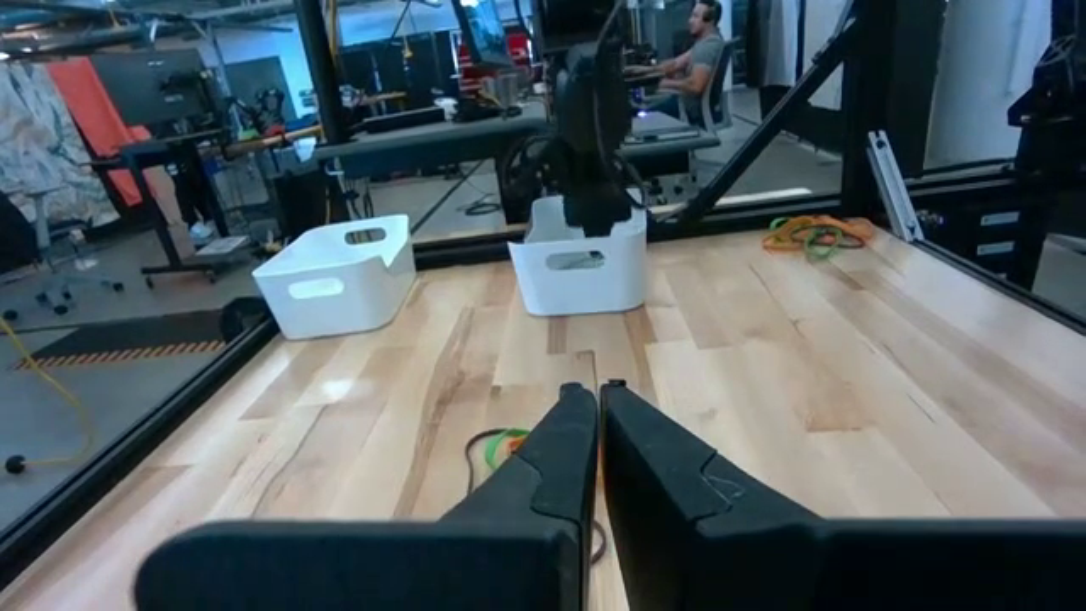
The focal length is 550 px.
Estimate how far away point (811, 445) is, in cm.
34.0
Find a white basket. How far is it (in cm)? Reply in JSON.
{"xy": [333, 282], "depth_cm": 56.9}
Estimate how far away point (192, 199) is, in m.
3.565
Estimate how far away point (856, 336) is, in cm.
44.8
